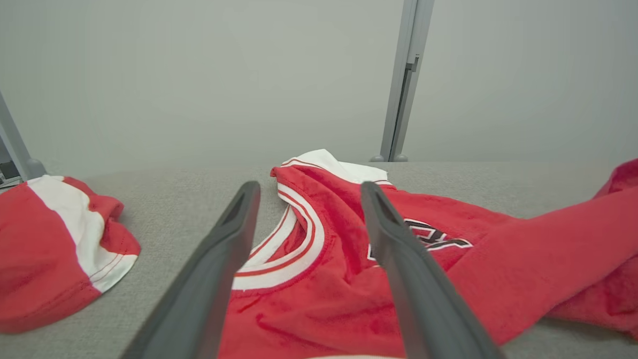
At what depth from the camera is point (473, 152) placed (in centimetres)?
76.1

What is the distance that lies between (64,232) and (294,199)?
0.720 feet

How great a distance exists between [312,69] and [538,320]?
58.9cm

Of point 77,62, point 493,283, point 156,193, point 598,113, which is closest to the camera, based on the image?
point 493,283

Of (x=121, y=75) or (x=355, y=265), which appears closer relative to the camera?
(x=355, y=265)

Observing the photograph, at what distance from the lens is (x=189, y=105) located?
2.082ft

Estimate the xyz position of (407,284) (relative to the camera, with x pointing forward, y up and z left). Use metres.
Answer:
(0.068, -0.027, -0.023)

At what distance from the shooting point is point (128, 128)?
650 millimetres

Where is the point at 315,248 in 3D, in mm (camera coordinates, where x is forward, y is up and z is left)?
(236, -62, 3)

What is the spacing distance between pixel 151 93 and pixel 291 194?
54.0 centimetres

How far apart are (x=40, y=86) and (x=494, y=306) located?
3.075 feet

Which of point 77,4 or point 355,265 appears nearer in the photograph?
point 355,265

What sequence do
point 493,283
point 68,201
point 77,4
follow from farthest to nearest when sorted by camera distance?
point 77,4 → point 68,201 → point 493,283

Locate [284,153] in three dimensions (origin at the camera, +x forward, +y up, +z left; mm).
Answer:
(717, 71, 96)

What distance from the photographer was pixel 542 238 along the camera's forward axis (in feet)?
0.640

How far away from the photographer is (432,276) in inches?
2.63

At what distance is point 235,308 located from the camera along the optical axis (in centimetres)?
19.5

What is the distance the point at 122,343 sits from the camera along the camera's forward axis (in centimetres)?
17.7

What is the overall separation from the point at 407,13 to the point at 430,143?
34.3 cm

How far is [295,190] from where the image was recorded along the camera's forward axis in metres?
0.296

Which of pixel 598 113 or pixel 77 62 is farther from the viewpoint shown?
pixel 598 113

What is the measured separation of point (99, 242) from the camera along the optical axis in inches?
8.95

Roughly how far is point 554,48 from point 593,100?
22.3cm
